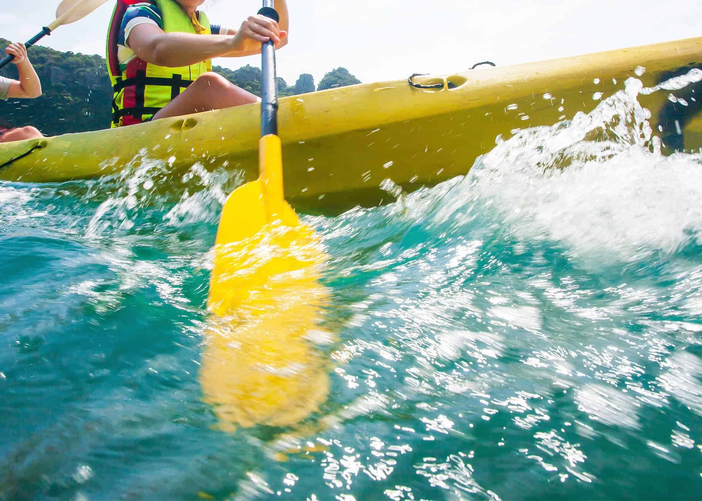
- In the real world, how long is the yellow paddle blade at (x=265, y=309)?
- approx. 47.0 cm
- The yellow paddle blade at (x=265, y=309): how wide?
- approx. 18.8 cm
